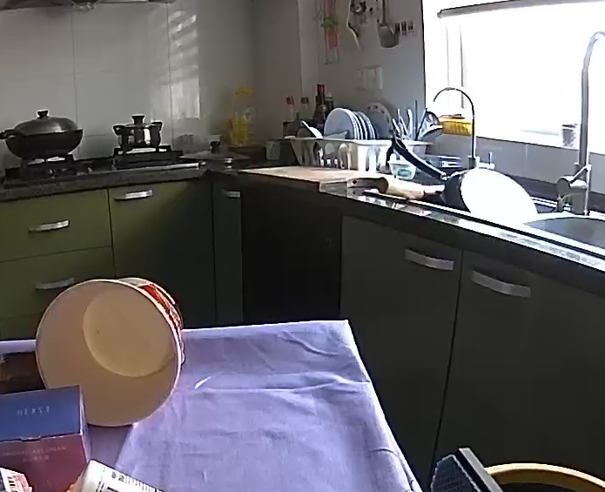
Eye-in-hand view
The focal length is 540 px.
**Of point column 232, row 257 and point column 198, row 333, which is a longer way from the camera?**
Point column 232, row 257

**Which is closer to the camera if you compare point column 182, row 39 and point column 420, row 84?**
Point column 420, row 84

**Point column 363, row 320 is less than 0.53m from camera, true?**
No

